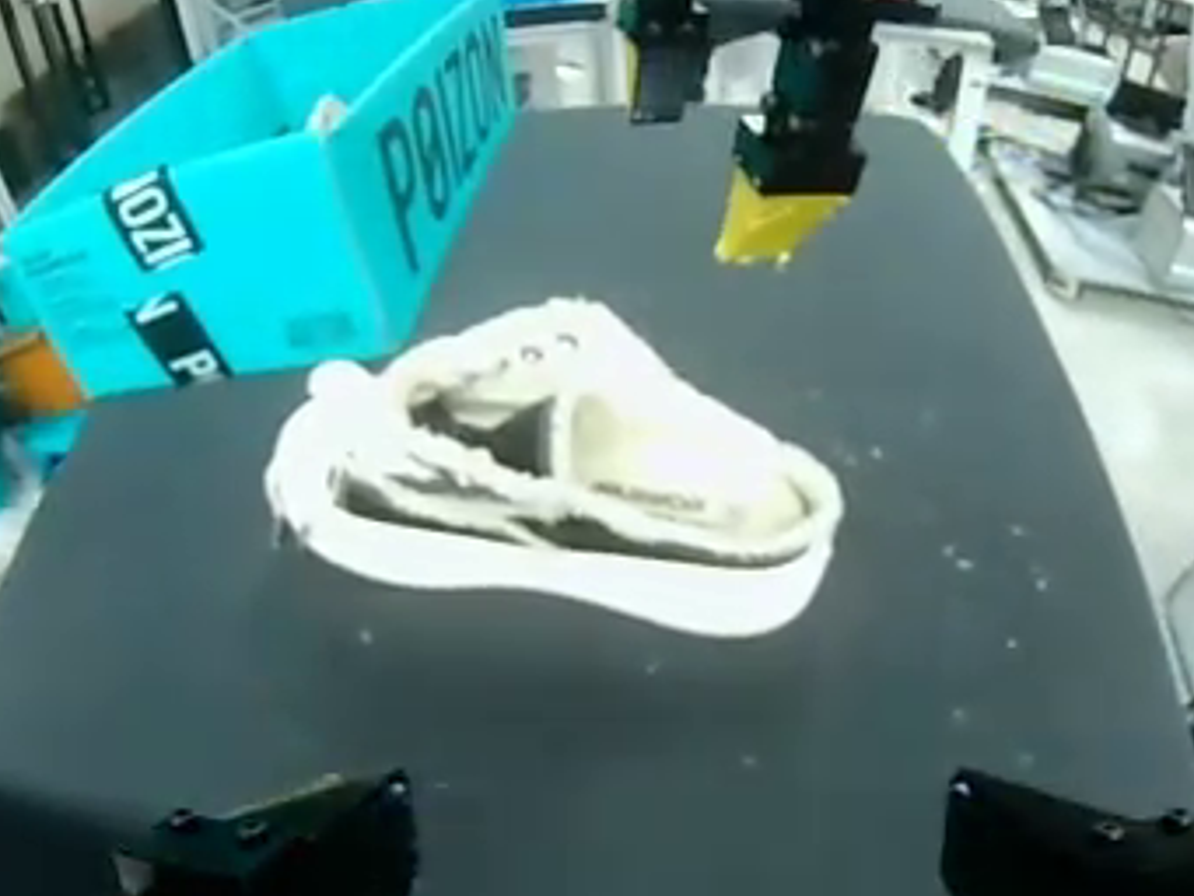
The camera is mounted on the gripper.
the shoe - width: 4.5 in
